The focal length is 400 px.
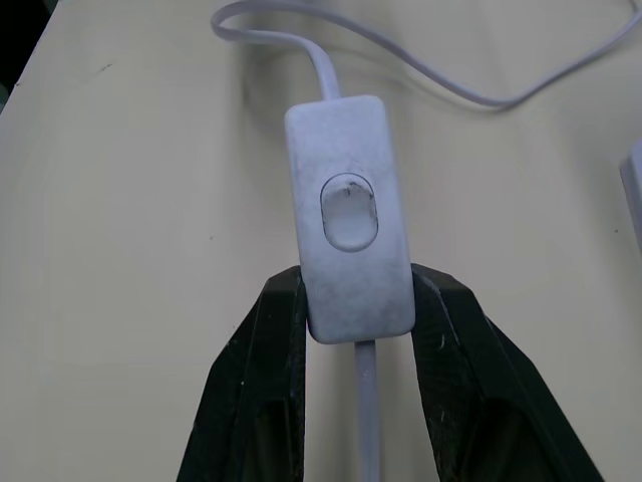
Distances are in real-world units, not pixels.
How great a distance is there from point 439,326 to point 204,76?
0.197 metres

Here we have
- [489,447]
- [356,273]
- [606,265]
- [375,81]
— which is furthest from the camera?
[375,81]

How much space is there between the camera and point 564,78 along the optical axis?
22.2 cm

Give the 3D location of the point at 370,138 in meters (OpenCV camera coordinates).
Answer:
(0.012, -0.023, 0.088)

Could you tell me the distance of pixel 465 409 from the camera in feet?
0.207

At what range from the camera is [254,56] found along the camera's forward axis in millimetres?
222

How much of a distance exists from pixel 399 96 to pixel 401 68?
20 millimetres

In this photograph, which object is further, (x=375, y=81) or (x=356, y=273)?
(x=375, y=81)

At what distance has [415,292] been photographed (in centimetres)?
8.7

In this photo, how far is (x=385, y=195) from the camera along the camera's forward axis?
0.280 ft

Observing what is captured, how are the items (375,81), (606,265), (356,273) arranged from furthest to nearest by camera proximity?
(375,81) → (606,265) → (356,273)

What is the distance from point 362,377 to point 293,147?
0.177 ft

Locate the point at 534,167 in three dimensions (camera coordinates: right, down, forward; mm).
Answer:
(111, -37, 199)

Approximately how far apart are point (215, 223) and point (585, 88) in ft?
0.709

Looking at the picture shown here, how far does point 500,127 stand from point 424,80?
0.048 m

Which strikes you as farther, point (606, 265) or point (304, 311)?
point (606, 265)

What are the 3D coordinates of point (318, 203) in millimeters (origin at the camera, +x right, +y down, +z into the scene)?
(1, -8, 85)

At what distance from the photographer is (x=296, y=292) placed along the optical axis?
3.05 inches

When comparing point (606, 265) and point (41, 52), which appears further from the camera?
point (41, 52)

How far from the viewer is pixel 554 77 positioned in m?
0.222

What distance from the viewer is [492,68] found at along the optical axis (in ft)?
0.728

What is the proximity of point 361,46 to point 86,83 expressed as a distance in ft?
0.506

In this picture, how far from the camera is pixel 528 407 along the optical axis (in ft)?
0.191
